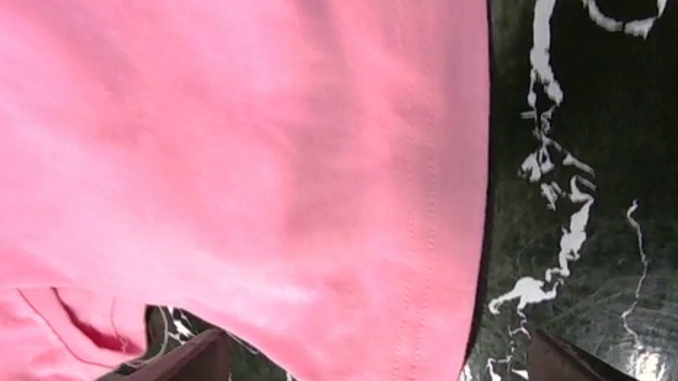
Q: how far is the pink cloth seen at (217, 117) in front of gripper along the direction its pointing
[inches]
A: About 2.6 in, forward only.
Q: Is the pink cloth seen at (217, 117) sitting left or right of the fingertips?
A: That's left.
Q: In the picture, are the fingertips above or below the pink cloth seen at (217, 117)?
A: The fingertips appear below the pink cloth seen at (217, 117) in the picture.
